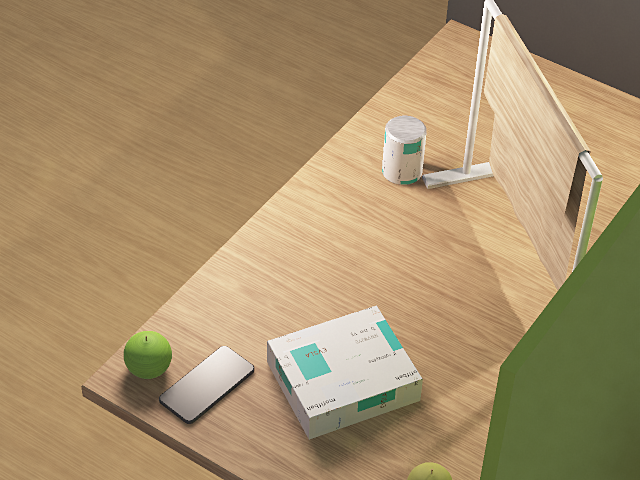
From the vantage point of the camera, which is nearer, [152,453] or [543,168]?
[543,168]

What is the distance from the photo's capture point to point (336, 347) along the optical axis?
237.9cm

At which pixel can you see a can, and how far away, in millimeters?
(404,150), 2654 millimeters

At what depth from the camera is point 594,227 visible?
265.9 centimetres

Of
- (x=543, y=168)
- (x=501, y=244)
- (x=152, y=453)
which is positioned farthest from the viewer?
(x=152, y=453)

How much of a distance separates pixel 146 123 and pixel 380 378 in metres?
1.605

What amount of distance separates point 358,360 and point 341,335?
0.057 meters

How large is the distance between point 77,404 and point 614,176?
47.89 inches

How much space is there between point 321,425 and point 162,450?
842 mm

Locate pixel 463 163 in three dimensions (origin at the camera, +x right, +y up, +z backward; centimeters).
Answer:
(26.1, 13.9, -271.7)

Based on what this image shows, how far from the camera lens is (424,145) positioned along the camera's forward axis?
267.8 cm

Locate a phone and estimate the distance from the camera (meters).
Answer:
(206, 384), 2.381 meters

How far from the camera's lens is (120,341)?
326.9 centimetres

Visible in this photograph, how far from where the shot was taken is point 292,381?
2329mm

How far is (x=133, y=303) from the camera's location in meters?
3.347

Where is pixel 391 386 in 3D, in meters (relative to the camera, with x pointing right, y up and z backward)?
(0.111, -0.228, -2.327)

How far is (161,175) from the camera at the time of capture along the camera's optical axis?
11.925ft

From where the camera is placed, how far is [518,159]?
2.504m

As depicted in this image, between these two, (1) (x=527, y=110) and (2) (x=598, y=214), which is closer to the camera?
(1) (x=527, y=110)
